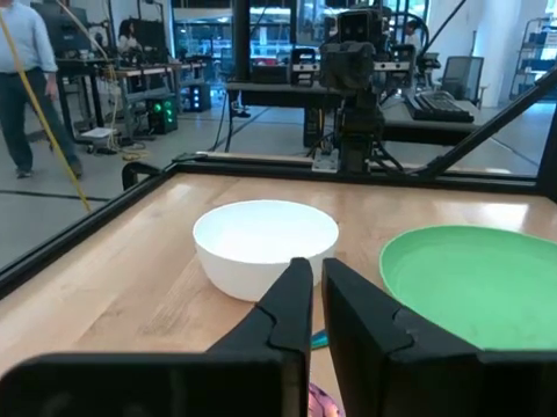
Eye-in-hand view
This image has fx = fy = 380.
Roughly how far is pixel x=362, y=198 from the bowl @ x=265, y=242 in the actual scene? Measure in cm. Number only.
27
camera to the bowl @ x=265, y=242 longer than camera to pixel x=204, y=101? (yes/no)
no
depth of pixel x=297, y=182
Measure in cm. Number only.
75
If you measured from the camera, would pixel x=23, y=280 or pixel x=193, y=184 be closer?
pixel x=23, y=280
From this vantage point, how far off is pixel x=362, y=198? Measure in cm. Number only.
67
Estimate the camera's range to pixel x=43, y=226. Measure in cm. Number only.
245
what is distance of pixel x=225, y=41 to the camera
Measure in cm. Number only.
495
